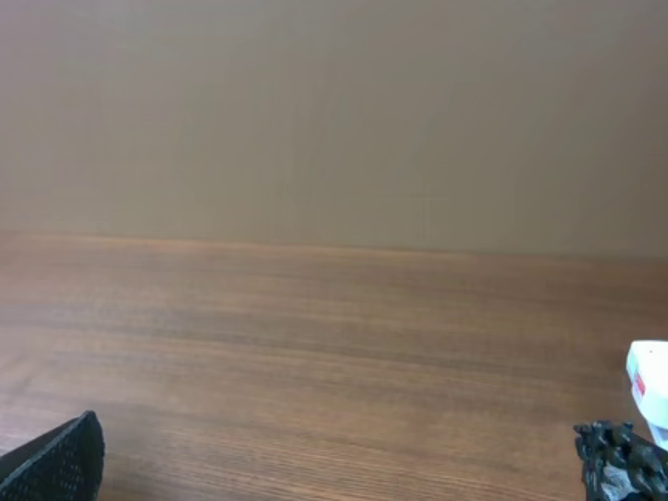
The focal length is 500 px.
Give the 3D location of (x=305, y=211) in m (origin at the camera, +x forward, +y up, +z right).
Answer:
(0.650, 0.051, -0.036)

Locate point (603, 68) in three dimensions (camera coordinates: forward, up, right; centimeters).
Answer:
(50.3, 18.5, 27.4)

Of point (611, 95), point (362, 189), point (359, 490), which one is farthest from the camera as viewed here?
point (362, 189)

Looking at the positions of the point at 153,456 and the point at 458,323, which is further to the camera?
the point at 458,323

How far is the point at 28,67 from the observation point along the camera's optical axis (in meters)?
0.663

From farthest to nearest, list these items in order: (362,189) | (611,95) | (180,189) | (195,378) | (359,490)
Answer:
(180,189), (362,189), (611,95), (195,378), (359,490)

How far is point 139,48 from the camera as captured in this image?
61.5 cm

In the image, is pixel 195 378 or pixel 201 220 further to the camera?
pixel 201 220

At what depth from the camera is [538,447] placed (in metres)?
0.329

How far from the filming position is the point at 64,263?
65.9 cm

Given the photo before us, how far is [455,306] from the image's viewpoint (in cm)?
50.1

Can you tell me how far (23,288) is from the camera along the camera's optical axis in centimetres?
59.8

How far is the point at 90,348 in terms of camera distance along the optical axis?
1.554ft

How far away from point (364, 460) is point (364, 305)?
0.203m

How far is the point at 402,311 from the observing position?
50.1 cm

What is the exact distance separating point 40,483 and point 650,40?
592 millimetres

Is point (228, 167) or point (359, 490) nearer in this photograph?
point (359, 490)

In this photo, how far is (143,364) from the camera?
0.445m

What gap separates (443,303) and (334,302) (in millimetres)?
111

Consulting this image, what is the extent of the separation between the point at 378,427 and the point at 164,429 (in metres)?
0.157

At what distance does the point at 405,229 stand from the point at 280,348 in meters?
0.249

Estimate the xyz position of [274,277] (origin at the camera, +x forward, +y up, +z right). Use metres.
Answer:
(0.588, -0.032, -0.069)

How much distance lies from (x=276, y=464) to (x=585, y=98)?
1.528 ft
